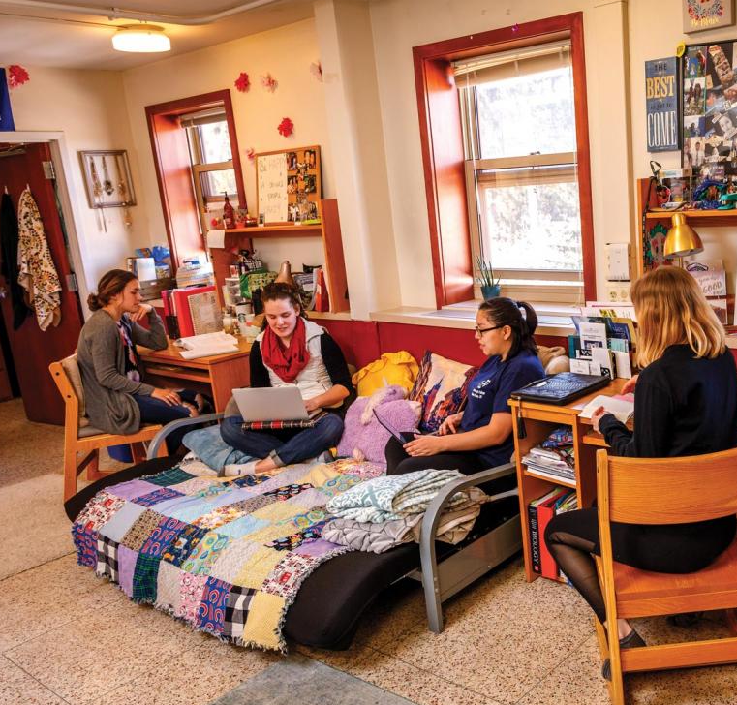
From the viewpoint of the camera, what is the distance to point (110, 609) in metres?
3.36

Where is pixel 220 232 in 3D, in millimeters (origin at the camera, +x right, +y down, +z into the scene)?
(-929, -750, 5166)

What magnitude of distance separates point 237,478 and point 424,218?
1.69m

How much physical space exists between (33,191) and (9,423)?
192 cm

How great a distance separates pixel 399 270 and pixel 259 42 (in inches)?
64.7

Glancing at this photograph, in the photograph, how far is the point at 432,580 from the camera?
2.89 m

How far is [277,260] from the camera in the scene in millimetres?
5308

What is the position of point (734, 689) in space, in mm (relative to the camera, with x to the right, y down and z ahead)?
(1094, 1009, 2445)

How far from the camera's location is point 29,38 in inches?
182

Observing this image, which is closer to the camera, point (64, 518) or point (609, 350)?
point (609, 350)

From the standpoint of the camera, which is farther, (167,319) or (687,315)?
(167,319)

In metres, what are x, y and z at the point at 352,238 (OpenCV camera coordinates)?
(-0.09, -0.62, 4.46)

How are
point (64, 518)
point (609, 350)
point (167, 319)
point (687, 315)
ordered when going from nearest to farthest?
1. point (687, 315)
2. point (609, 350)
3. point (64, 518)
4. point (167, 319)

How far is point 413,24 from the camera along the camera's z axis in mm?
4167

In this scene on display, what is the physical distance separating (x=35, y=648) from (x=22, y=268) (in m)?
3.44

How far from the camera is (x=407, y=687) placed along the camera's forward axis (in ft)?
8.66

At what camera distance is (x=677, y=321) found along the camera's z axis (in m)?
2.43

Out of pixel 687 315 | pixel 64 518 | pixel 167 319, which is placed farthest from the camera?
pixel 167 319

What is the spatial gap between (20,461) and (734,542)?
179 inches

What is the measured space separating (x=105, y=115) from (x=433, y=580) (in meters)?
4.36

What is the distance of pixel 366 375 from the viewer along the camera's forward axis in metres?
4.35

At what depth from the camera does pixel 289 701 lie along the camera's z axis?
2623 mm
